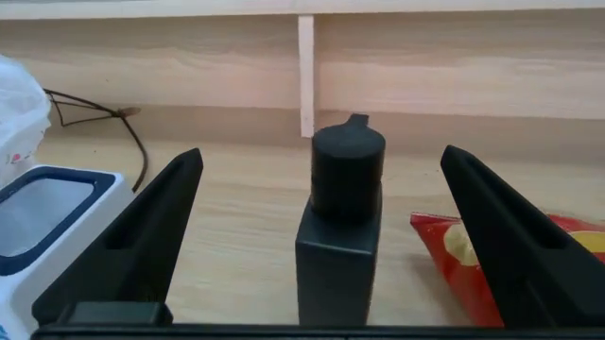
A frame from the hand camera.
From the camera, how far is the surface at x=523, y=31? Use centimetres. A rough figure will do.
Depth: 39 centimetres.
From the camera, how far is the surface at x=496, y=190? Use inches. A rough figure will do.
The depth is 4 inches.
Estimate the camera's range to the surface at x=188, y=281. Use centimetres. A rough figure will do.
It's roughly 24 centimetres from the lens.
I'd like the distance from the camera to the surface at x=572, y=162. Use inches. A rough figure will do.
14 inches from the camera.
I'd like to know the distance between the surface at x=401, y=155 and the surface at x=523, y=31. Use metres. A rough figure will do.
The distance is about 0.22 metres.
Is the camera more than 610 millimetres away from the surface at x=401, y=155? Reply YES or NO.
NO
